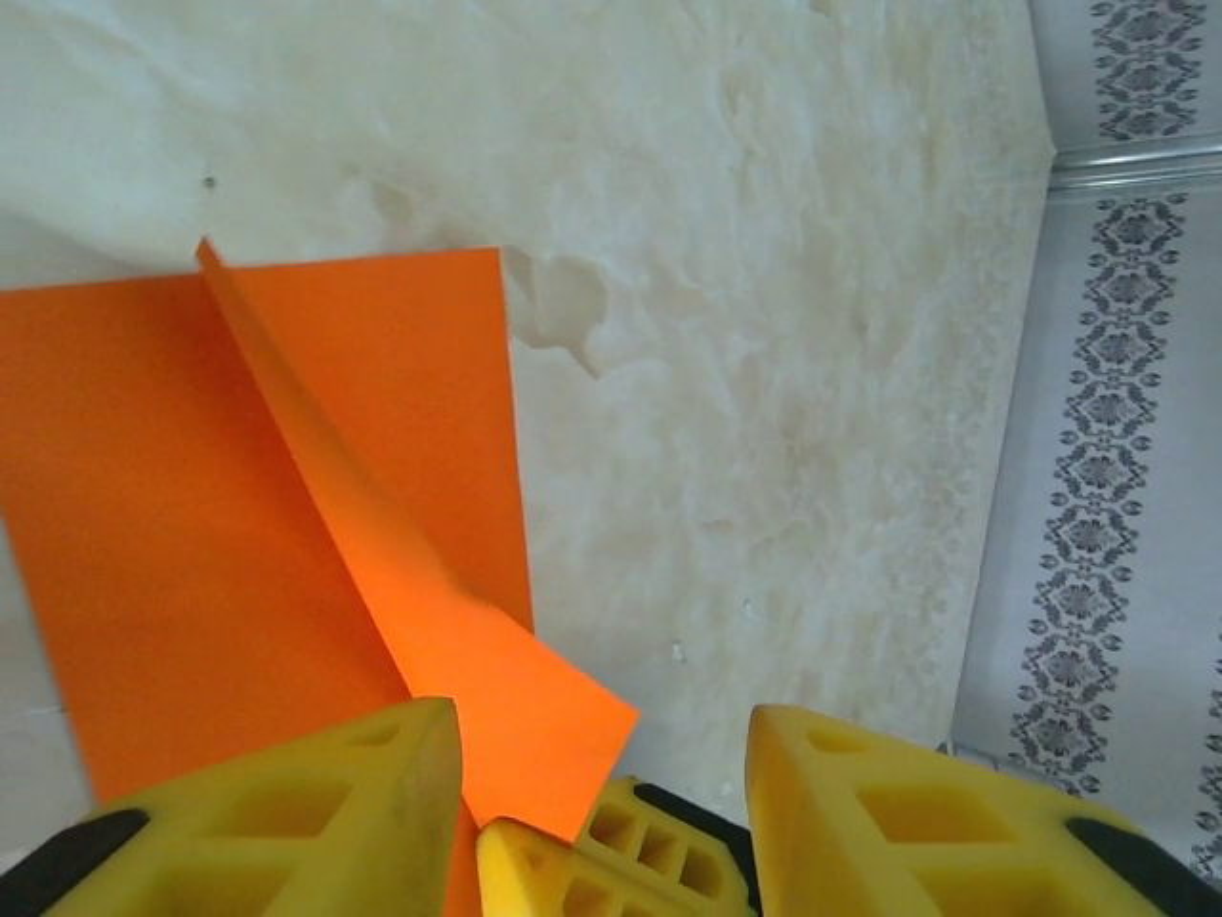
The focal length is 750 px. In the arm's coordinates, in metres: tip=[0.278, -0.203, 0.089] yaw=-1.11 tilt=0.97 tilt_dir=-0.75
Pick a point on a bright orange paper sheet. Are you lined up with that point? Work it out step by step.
Bright orange paper sheet: pixel (260, 459)
Spot straight below the gripper: (272, 612)
Offset right in the picture ≈ 0.000 m
Offset up in the picture ≈ 0.029 m
Picture right, in the arm's axes = (cos(yaw), sin(yaw)) = (cos(-1.11), sin(-1.11)) = (0.445, -0.896)
Picture up, in the arm's axes = (-sin(yaw), cos(yaw)) = (0.896, 0.445)
Move = offset right × picture right + offset up × picture up = 0.000 × (0.445, -0.896) + 0.029 × (0.896, 0.445) = (0.026, 0.013) m
Target = tip + move = (0.278, -0.203) + (0.026, 0.013) = (0.304, -0.190) m
Length of the move = √(0.026² + 0.013²) = 0.029 m
Lined up (within 0.02 m)? 0.029 ≥ 0.02, so no
